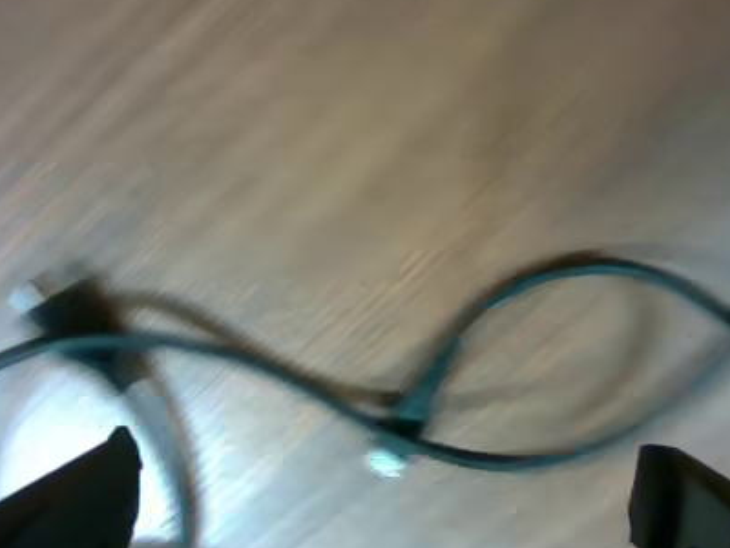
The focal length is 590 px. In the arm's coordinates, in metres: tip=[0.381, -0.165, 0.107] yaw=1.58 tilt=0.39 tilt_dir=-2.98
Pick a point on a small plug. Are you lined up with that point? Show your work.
Small plug: at (61, 302)
Spot straight below the gripper: (415, 340)
Offset right in the image ≈ -0.133 m
Offset up in the image ≈ 0.011 m
Image right, in the arm's axes = (cos(yaw), sin(yaw)) = (cos(1.58), sin(1.58)) = (-0.009, 1.000)
Image up, in the arm's axes = (-sin(yaw), cos(yaw)) = (-1.000, -0.009)
Move = offset right × image right + offset up × image up = -0.133 × (-0.009, 1.000) + 0.011 × (-1.000, -0.009) = (-0.010, -0.133) m
New position = tip + move = (0.381, -0.165) + (-0.010, -0.133) = (0.371, -0.298) m
Distance to move = √((-0.010)² + (-0.133)²) = 0.133 m
Lined up (within 0.02 m)? 0.133 ≥ 0.02, so no
